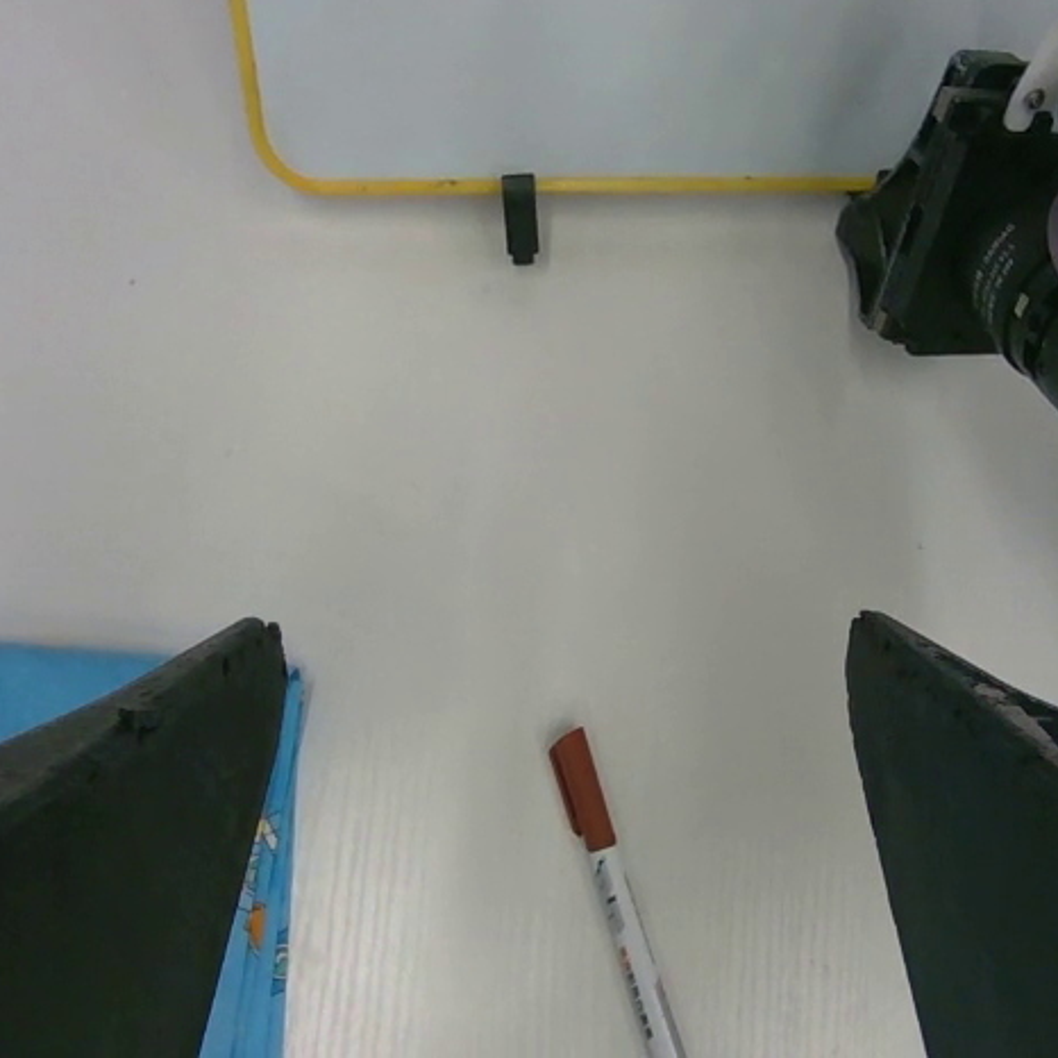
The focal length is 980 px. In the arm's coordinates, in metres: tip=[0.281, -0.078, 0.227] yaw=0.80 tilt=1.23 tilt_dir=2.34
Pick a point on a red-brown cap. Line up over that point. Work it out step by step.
Red-brown cap: at (589, 813)
Where the gripper would land: (527, 775)
Gap right in the image ≈ 0.022 m
Gap up in the image ≈ -0.014 m
Image right, in the arm's axes = (cos(yaw), sin(yaw)) = (cos(0.80), sin(0.80)) = (0.697, 0.717)
Image up, in the arm's axes = (-sin(yaw), cos(yaw)) = (-0.717, 0.697)
Move = gap right * image right + gap up * image up = 0.022 * (0.697, 0.717) + (-0.014) * (-0.717, 0.697) = (0.025, 0.006) m
Target = tip + move = (0.281, -0.078) + (0.025, 0.006) = (0.306, -0.072) m
Distance to move = sqrt(0.025^2 + 0.006^2) = 0.026 m
Lined up to begin with (within 0.02 m)? 0.026 >= 0.02, so no
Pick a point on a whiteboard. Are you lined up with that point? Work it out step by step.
Whiteboard: at (620, 80)
Where the gripper would land: (527, 775)
Gap right in the image ≈ 0.033 m
Gap up in the image ≈ 0.253 m
Image right, in the arm's axes = (cos(yaw), sin(yaw)) = (cos(0.80), sin(0.80)) = (0.697, 0.717)
Image up, in the arm's axes = (-sin(yaw), cos(yaw)) = (-0.717, 0.697)
Move = gap right * image right + gap up * image up = 0.033 * (0.697, 0.717) + 0.253 * (-0.717, 0.697) = (-0.158, 0.200) m
Target = tip + move = (0.281, -0.078) + (-0.158, 0.200) = (0.123, 0.122) m
Distance to move = sqrt((-0.158)^2 + 0.200^2) = 0.255 m
Lined up (within 0.02 m)? 0.255 >= 0.02, so no
